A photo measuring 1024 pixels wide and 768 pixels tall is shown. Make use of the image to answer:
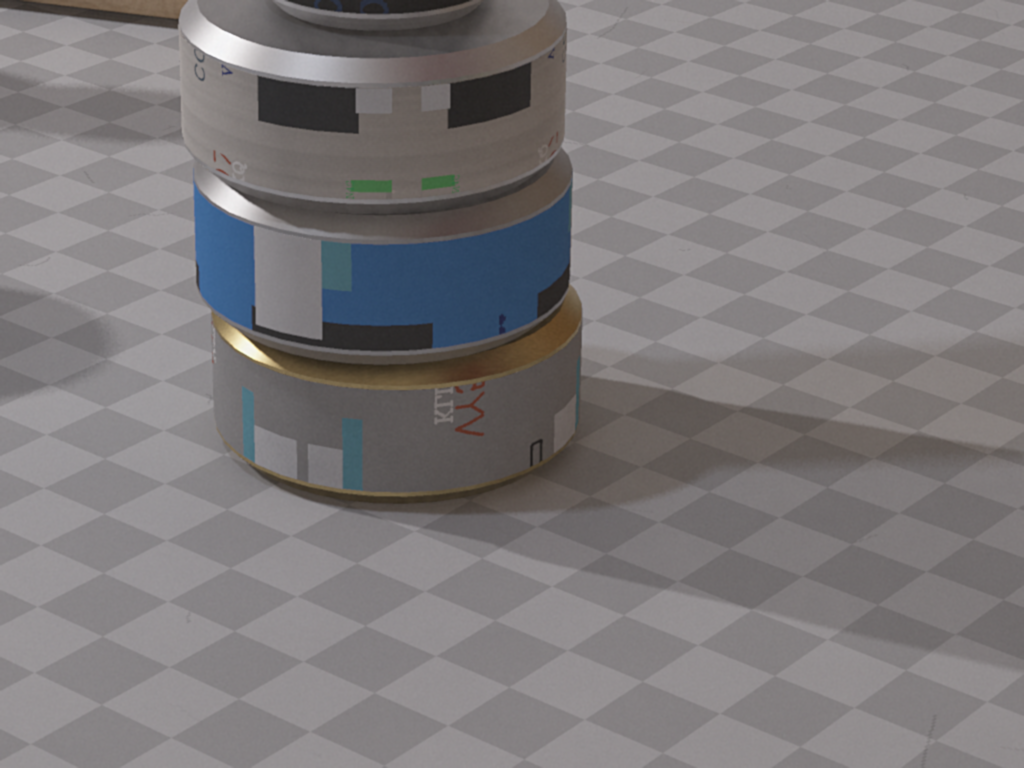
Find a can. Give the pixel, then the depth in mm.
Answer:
(372, 104), 664 mm

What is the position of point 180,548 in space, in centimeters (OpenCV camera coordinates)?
(-7.2, 3.6, 69.0)

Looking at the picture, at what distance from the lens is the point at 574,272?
32.62 inches

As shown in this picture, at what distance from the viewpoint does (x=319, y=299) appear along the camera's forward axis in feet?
2.245

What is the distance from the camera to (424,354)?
69.0 centimetres

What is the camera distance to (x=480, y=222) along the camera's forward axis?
0.683 m

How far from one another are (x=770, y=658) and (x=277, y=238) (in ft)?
0.454

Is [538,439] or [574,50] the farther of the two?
[574,50]

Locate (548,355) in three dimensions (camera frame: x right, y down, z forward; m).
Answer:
(0.008, -0.006, 0.709)

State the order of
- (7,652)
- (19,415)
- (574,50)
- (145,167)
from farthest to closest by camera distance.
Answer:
(574,50) > (145,167) > (19,415) > (7,652)

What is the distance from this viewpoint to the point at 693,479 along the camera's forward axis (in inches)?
28.47

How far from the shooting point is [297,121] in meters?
0.668

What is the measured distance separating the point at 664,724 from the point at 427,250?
0.389 ft

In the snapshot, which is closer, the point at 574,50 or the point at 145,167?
the point at 145,167

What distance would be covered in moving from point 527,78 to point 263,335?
0.265ft

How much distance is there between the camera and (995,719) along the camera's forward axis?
0.631 metres

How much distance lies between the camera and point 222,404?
72.3 centimetres

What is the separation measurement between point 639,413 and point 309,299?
0.340 feet
